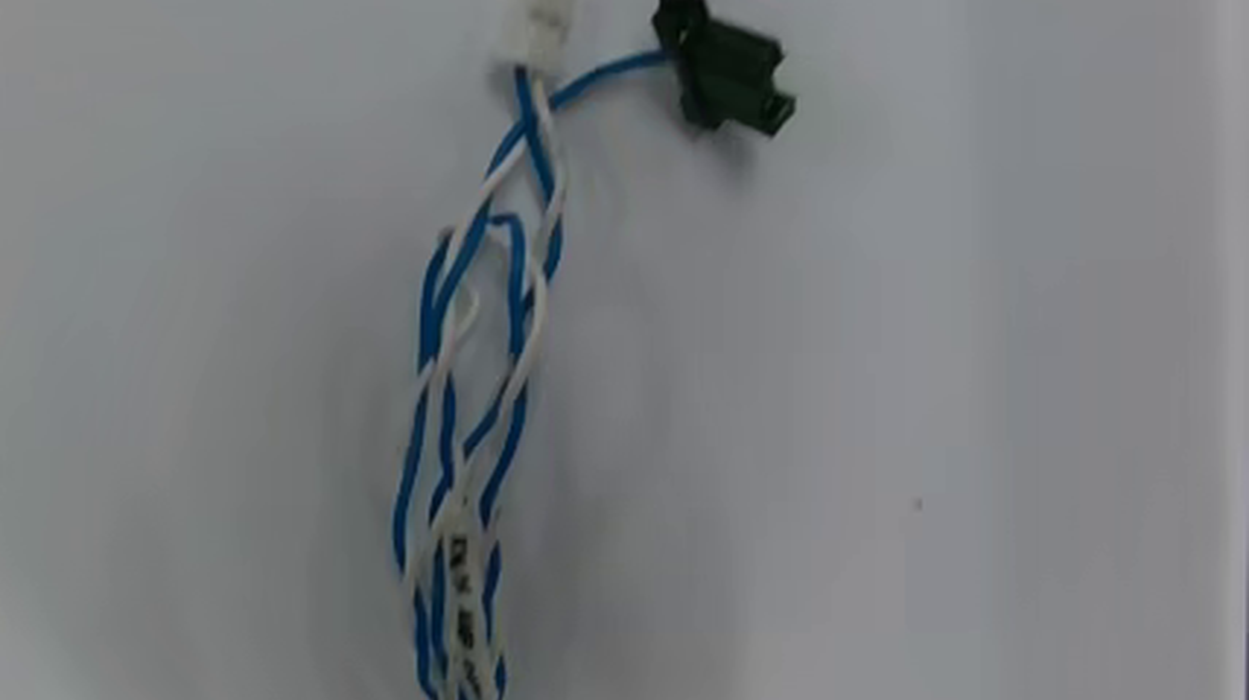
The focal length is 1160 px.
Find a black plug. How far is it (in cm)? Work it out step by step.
Pixel: (716, 74)
Endpoints: (656, 35), (790, 117)
Span in the image = sqrt((790 - 656)^2 + (117 - 35)^2) = 157 px
Actual span: about 1.3 cm
Depth = focal length * actual span / span in the image = 1160 * 1.3 / 157 = 9.6 cm
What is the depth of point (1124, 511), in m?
0.114
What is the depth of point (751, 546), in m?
0.116
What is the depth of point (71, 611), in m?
0.121
